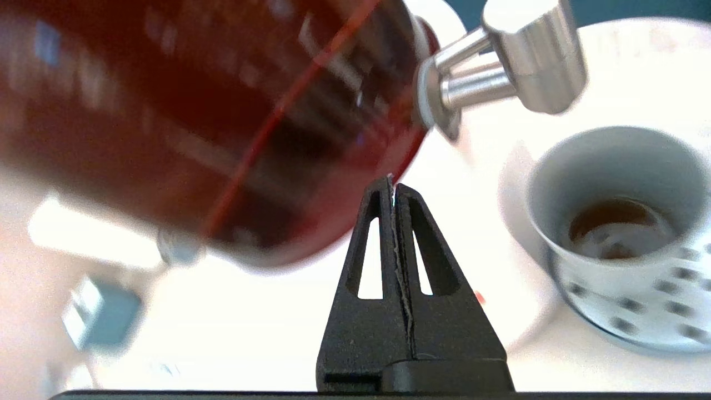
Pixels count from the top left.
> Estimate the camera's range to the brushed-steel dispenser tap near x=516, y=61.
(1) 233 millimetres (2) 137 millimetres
2
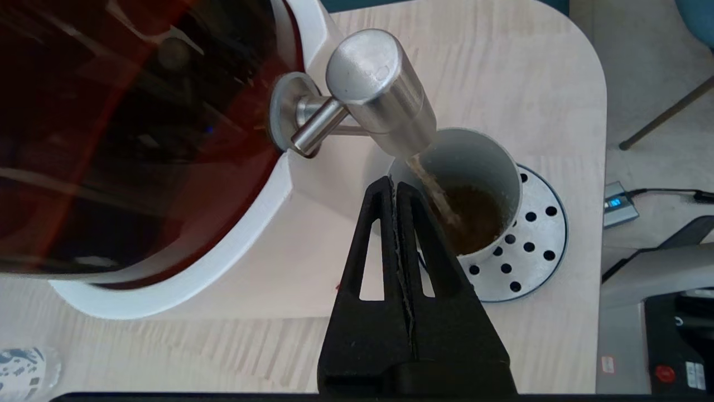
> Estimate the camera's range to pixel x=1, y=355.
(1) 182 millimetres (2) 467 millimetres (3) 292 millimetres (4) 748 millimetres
2
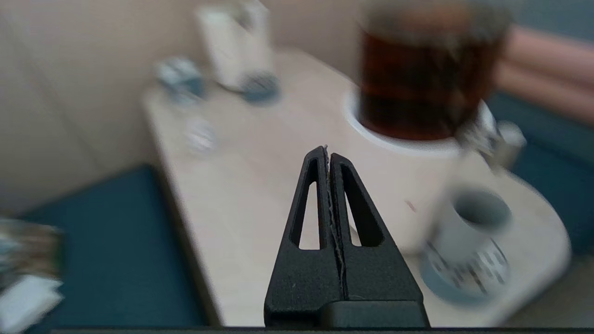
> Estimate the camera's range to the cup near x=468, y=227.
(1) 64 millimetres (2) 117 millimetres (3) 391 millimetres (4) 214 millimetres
3
